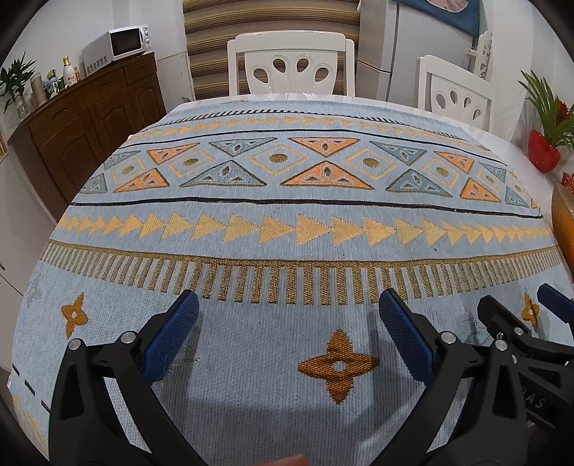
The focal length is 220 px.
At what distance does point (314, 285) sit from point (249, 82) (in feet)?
2.048

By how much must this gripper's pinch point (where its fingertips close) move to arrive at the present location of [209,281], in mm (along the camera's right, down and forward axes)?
(-50, -1, 5)

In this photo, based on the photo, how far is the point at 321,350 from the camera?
0.109 metres

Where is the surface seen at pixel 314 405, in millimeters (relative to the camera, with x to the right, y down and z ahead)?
(14, 92, 88)

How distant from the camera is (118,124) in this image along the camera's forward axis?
0.923 meters

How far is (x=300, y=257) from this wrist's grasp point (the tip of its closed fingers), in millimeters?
26

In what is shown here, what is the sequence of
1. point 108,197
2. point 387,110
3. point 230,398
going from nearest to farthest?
point 230,398, point 108,197, point 387,110

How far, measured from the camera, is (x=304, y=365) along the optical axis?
0.339 feet

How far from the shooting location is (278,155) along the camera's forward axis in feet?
0.748

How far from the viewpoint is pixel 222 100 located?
0.430 meters

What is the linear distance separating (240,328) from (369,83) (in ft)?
4.405

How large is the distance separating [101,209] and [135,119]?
4.538 ft

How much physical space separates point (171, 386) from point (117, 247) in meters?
0.127

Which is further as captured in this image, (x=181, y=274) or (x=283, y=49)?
(x=283, y=49)

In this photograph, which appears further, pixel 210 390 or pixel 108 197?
pixel 108 197

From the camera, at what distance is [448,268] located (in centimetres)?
13.8

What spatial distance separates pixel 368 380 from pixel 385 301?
47mm

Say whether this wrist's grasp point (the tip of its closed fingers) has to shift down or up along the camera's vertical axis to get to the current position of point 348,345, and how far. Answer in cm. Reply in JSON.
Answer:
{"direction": "down", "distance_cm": 3.1}

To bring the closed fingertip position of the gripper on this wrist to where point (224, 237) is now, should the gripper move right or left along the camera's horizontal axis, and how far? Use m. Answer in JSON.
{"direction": "left", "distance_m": 0.046}

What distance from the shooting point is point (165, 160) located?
0.773 ft

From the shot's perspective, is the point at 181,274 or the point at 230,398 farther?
the point at 181,274

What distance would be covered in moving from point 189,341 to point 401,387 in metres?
0.126

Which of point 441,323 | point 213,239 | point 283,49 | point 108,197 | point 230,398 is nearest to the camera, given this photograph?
point 230,398

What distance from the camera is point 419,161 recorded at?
22.8 cm

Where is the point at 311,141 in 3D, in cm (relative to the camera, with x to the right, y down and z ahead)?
(2.9, -10.4, 24.5)

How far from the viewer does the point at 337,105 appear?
1.204 feet

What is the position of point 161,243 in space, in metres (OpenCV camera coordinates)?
(-0.098, 0.011, 0.155)
